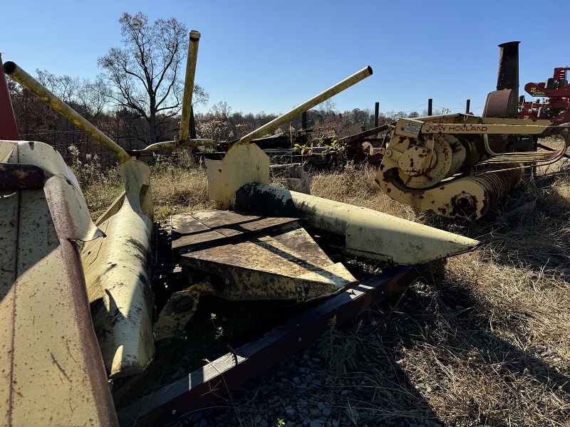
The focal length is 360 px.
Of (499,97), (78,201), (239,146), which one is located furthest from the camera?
(499,97)

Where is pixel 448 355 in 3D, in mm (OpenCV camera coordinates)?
(1059, 921, 2352)

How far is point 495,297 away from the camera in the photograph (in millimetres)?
2963

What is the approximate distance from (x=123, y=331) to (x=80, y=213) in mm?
577

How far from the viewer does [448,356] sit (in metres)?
2.35

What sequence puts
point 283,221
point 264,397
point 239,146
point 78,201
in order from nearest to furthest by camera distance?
1. point 78,201
2. point 264,397
3. point 283,221
4. point 239,146

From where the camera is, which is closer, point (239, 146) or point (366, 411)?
point (366, 411)

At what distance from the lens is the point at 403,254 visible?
257 cm

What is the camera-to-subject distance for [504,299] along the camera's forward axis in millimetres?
2926

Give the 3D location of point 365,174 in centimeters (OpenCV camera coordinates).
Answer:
(143, -71, 648)

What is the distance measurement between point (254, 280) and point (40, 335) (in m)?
1.10

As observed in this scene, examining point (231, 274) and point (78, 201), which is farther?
point (231, 274)

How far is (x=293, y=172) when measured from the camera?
17.7 feet

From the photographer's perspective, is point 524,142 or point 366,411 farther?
point 524,142

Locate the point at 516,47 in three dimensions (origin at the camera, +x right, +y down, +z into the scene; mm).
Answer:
(3752, -2692, 5875)

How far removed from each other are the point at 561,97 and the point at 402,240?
1435 cm

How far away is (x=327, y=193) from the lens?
5.93 meters

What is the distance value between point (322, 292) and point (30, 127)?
51.5ft

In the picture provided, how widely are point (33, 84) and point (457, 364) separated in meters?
3.13

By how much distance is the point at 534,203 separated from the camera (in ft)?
15.0

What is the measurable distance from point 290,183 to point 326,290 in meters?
3.45

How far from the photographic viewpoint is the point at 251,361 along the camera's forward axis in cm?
201

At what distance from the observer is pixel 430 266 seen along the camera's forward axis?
303cm
